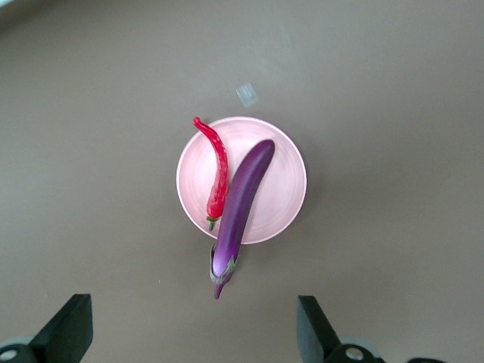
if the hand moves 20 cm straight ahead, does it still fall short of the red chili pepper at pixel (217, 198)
Yes
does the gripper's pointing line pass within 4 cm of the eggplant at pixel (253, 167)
No
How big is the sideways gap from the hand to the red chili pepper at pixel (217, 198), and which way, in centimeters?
The lateral shift required before the jaws line up with the red chili pepper at pixel (217, 198) is 1.0 cm right.
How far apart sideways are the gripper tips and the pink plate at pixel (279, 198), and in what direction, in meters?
The TCP must translate sideways to align with the pink plate at pixel (279, 198), by 0.105 m right.
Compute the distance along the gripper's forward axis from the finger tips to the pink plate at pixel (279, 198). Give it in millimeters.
In the pointing direction, the distance still to close between the jaws and the pink plate at pixel (279, 198) is 370 mm.
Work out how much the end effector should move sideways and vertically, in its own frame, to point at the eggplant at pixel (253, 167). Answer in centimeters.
The in-plane displacement from the gripper axis to the eggplant at pixel (253, 167) amounts to 6.2 cm right and 3.8 cm up.
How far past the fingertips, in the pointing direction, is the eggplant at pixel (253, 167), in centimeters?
Along the tool axis, the eggplant at pixel (253, 167) sits beyond the tool tip by 34.6 cm.
